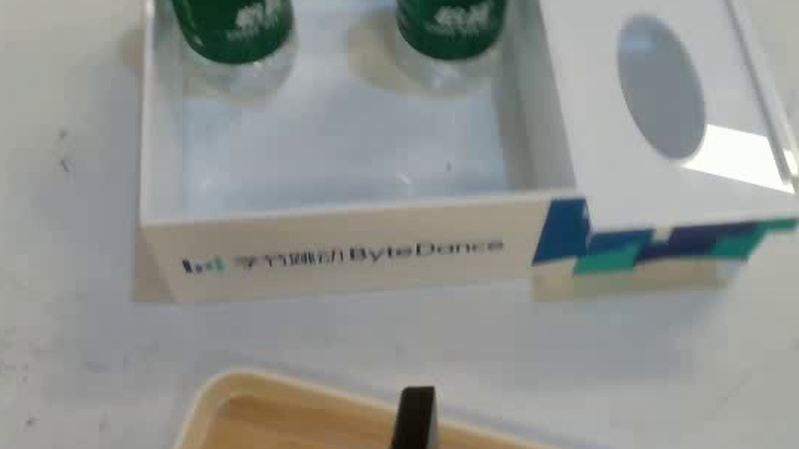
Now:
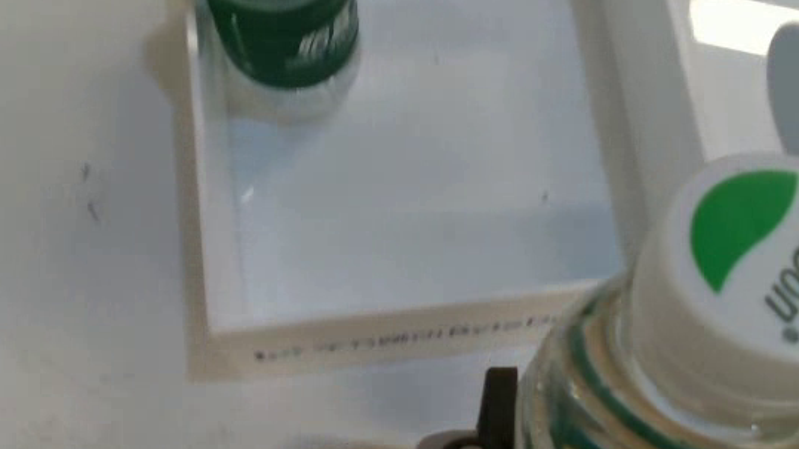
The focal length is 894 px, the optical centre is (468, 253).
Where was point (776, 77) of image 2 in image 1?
[627, 53]
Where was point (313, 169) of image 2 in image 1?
[253, 139]
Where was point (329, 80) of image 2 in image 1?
[266, 62]
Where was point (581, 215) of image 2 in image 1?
[481, 182]
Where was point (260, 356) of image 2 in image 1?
[187, 267]
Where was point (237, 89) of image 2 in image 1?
[192, 72]
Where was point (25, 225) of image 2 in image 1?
[5, 176]
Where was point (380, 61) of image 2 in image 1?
[316, 57]
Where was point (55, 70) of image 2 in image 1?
[42, 58]
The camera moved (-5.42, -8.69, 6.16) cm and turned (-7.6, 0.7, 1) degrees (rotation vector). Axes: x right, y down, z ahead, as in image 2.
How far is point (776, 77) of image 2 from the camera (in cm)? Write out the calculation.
Same point in image 1: (627, 53)
Lens distortion: small
Without the rotation = (627, 53) rotated by (7.6, -0.7, -1) degrees = (617, -78)
Parallax in x = 617 − 776 = -159 px
Pixels from centre = 617 − 468 = 149 px
Depth = (focal length × move right − pixels from centre × move ahead) ÷ parallax = (894 × (-5.42) − 149 × 6.16) ÷ (-159) = (-4845.48 − 917.84) ÷ (-159) = -5763.32 ÷ (-159) = 36.2 cm
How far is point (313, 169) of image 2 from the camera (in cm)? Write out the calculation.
Same point in image 1: (253, 139)
Lens distortion: small
Without the rotation = (253, 139) rotated by (7.6, -0.7, -1) degrees = (233, 19)
Parallax in y = 19 − 169 = -150 px
Pixels from centre = 19 − 253 = -234 px
Depth = (focal length × move down − pixels from centre × move ahead) ÷ parallax = (894 × (-8.69) − (-234) × 6.16) ÷ (-150) = (-7768.86 − (-1441.44)) ÷ (-150) = -6327.42 ÷ (-150) = 42.2 cm
